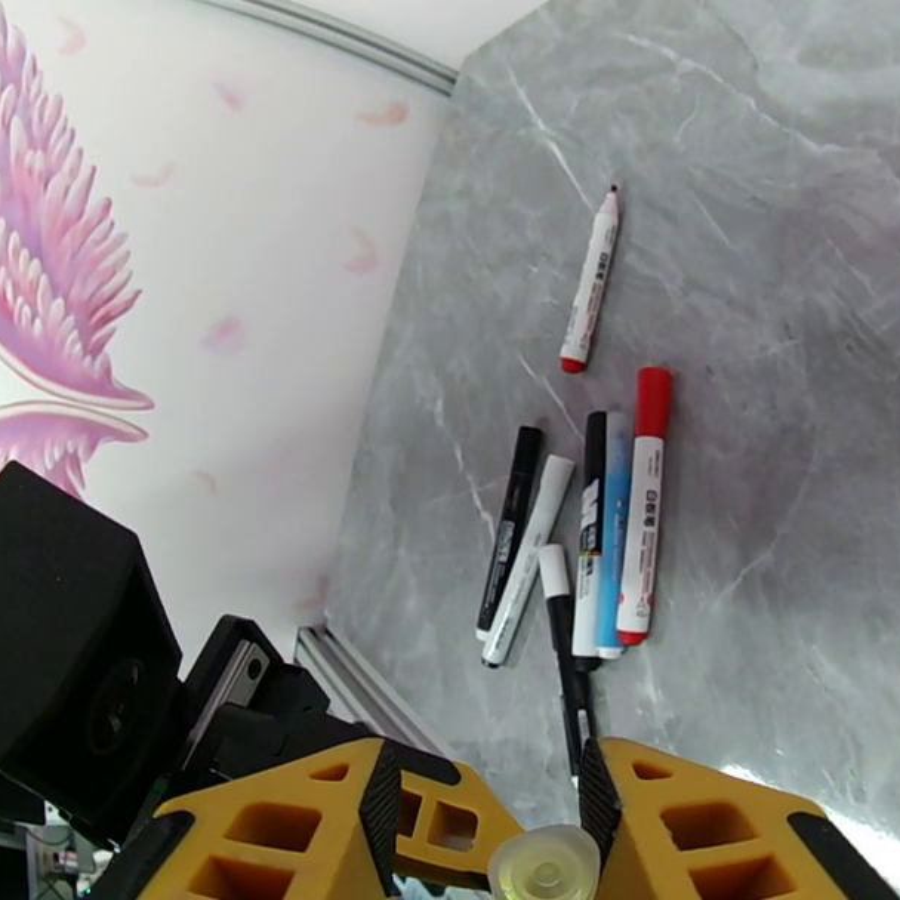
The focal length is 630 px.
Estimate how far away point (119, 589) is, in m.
0.07
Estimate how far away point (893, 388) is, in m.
0.22
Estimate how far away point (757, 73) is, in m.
0.30
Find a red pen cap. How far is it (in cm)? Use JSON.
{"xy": [656, 379], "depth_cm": 32.1}
